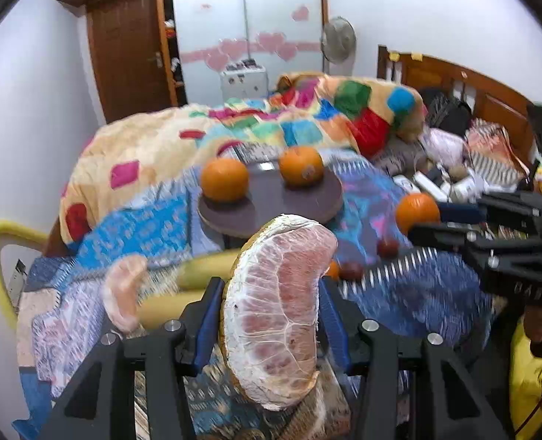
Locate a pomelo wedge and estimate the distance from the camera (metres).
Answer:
(279, 311), 0.100 metres

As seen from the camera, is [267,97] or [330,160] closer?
[330,160]

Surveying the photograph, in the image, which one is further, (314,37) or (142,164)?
(314,37)

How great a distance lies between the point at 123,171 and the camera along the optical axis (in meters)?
0.509

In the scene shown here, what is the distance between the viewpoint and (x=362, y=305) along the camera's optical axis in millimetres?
181

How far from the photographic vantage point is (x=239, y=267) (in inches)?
4.29

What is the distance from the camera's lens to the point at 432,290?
0.179 metres

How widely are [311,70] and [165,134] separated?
190.9 centimetres

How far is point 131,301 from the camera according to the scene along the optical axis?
19.7 centimetres

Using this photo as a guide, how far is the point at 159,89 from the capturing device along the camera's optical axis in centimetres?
200.3

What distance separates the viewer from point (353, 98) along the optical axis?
0.666 metres

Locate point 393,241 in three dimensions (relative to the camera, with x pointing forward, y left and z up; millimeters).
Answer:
(222, -133, -23)

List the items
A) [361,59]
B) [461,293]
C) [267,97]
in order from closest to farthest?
[461,293] → [267,97] → [361,59]

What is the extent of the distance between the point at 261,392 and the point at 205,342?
0.123 feet

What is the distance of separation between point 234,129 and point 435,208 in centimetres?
64.5

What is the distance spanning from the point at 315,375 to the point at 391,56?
1843 mm

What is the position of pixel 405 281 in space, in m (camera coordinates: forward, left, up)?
(0.195, -0.136, -0.061)

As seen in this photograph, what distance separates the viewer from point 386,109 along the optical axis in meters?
0.573
